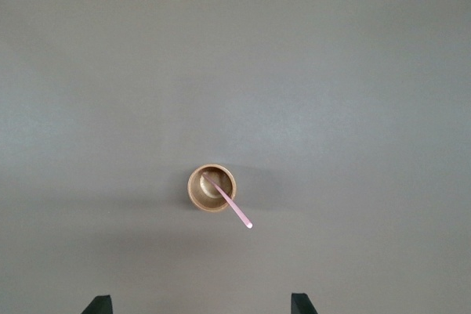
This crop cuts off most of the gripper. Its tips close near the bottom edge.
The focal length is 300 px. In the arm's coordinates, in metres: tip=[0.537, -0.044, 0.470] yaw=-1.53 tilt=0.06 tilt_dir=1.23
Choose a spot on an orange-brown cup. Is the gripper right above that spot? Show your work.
Orange-brown cup: at (205, 196)
Where the gripper would land: (226, 198)
Offset right in the picture ~ -0.041 m
Offset up in the picture ~ 0.004 m
Picture right, in the arm's axes = (cos(yaw), sin(yaw)) = (cos(-1.53), sin(-1.53)) = (0.041, -0.999)
Picture up, in the arm's axes = (-sin(yaw), cos(yaw)) = (0.999, 0.041)
Move = offset right * picture right + offset up * picture up = -0.041 * (0.041, -0.999) + 0.004 * (0.999, 0.041) = (0.002, 0.041) m
Goal = tip + move = (0.537, -0.044) + (0.002, 0.041) = (0.539, -0.003) m
Distance to move = sqrt(0.002**2 + 0.041**2) = 0.041 m
Lined up (within 0.02 m)? 0.041 >= 0.02, so no
